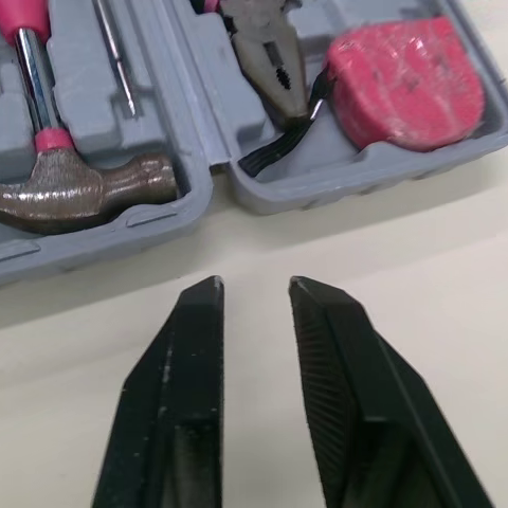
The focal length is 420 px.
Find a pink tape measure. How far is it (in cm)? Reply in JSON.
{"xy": [404, 80], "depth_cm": 15.1}
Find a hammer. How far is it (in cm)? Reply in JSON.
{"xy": [56, 191], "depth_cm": 12.4}
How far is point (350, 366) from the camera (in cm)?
6.5
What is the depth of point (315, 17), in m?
0.165
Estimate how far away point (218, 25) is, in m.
0.152
